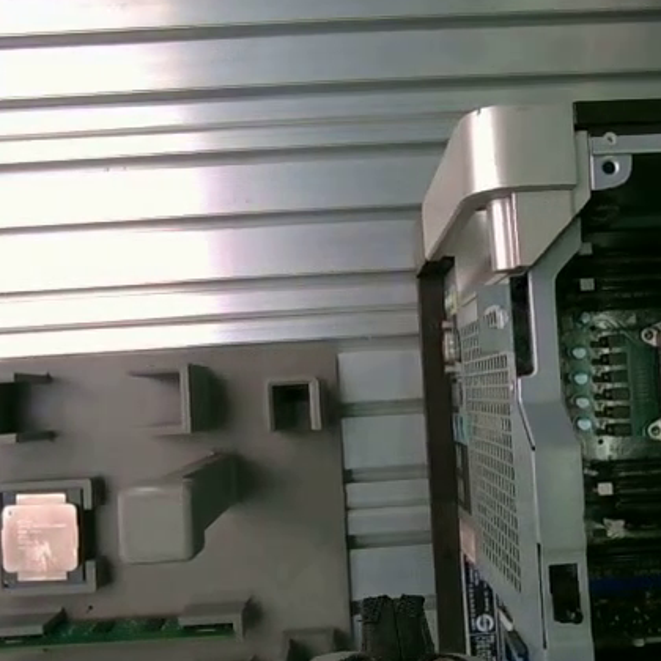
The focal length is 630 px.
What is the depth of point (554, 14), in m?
0.386
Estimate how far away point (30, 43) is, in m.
0.382
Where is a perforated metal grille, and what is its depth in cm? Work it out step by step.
Pixel: (487, 373)
Opposite edges: (486, 355), (499, 572)
Size in the image = sqrt((499 - 486)^2 + (572 - 355)^2) = 217 px
Actual size ≈ 9.5 cm
Distance from the camera = focal length * actual size / size in the image = 630 * 9.5 / 217 = 27.6 cm
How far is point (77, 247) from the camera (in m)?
0.379
